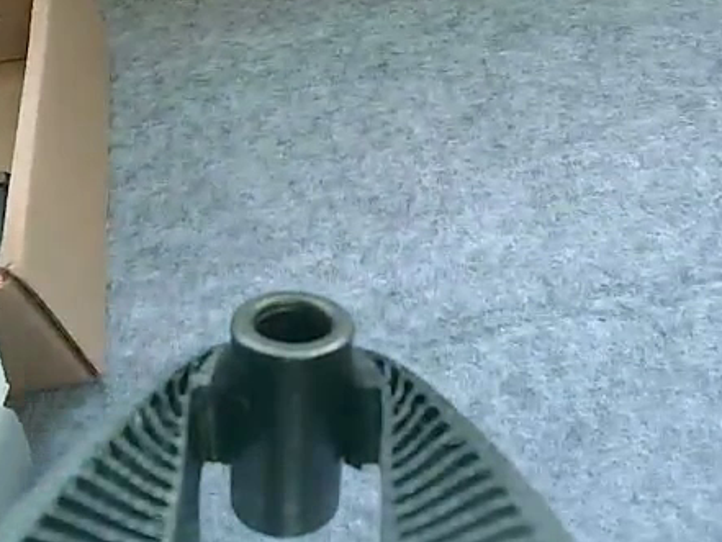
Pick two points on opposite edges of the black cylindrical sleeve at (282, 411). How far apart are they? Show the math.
Actual size ≈ 3.9 cm
Endpoints: (276, 534), (289, 294)
Size in pixels = sqrt((289 - 276)^2 + (534 - 294)^2) = 240 px
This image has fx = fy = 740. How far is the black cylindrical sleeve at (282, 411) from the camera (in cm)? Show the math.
Distance from the camera = focal length * actual size / size in pixels = 740 * 3.9 / 240 = 12.0 cm
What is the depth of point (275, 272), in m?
0.267
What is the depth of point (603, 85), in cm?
31.1
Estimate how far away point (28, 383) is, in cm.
24.0
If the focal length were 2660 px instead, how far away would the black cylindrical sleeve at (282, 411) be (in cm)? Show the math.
Distance from the camera = focal length * actual size / size in pixels = 2660 * 3.9 / 240 = 43.2 cm
